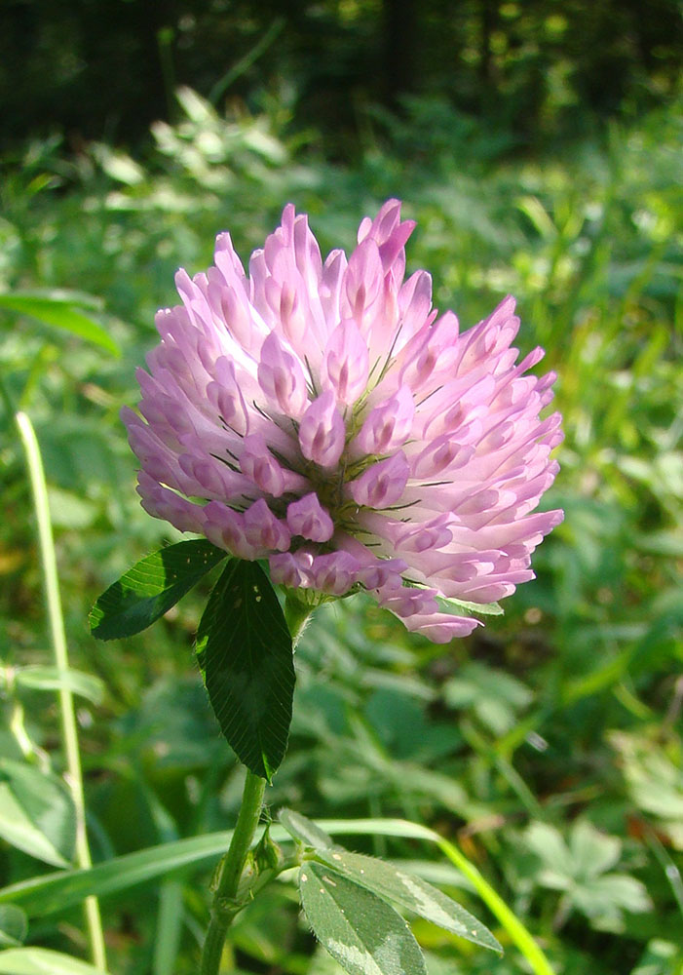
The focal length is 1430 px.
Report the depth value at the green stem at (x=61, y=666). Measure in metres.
Approximately 0.131 m.
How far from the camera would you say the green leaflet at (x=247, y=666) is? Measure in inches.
It's about 3.6 in away.
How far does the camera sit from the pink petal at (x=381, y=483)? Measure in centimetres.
Close to 9.1 cm.
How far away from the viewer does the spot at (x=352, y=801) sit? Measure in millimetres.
The spot at (x=352, y=801) sits about 175 mm away.
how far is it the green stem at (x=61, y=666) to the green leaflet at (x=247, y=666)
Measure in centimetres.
Straight line: 4.4 cm.
